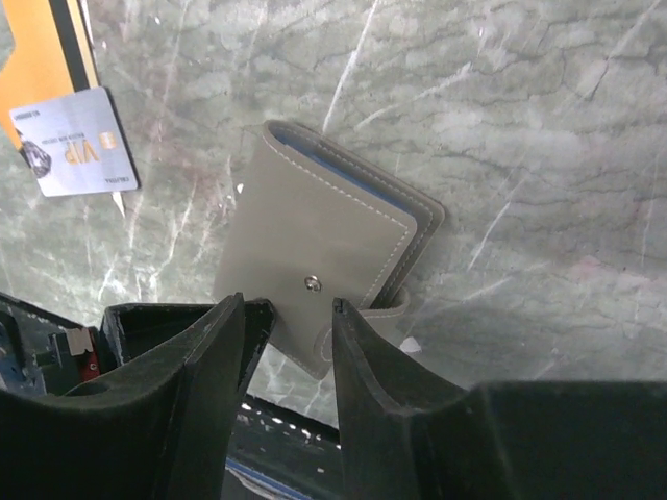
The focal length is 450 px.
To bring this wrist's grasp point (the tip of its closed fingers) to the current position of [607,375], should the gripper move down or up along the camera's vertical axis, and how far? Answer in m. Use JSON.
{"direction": "down", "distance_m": 0.031}

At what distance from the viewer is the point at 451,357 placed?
0.676 ft

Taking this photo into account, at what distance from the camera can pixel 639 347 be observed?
0.565ft

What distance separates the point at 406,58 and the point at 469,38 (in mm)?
21

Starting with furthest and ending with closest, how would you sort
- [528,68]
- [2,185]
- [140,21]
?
[2,185]
[140,21]
[528,68]

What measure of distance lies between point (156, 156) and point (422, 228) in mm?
138

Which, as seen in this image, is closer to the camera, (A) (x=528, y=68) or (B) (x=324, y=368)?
(A) (x=528, y=68)

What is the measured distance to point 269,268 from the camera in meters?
0.203

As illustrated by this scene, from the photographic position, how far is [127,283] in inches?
10.99

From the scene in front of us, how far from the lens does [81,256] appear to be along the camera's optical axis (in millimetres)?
287

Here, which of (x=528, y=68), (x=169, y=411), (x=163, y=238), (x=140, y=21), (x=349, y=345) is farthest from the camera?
(x=163, y=238)

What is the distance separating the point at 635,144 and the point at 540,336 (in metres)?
0.079

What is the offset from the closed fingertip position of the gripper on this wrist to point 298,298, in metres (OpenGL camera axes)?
(0.000, -0.004, -0.054)

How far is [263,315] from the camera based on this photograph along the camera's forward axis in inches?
8.04

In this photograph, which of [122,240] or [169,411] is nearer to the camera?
[169,411]

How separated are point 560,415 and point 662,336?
0.169m

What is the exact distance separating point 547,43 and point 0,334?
1.426ft

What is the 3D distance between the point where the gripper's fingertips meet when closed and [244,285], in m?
0.074

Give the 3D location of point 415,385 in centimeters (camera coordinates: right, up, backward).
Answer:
(1.3, -2.3, -7.6)

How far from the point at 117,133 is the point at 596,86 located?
0.689 ft

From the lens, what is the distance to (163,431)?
62 mm

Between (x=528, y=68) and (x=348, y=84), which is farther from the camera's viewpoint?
(x=348, y=84)

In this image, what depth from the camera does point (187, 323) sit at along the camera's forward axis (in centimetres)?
17.9

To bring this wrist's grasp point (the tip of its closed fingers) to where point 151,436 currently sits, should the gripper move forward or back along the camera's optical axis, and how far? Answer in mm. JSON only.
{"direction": "back", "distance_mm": 91}

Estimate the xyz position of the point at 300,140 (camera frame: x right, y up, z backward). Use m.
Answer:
(-0.014, 0.045, -0.185)

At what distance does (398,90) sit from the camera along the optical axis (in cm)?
16.6

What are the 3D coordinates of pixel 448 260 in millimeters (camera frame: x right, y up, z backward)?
(46, -4, -187)
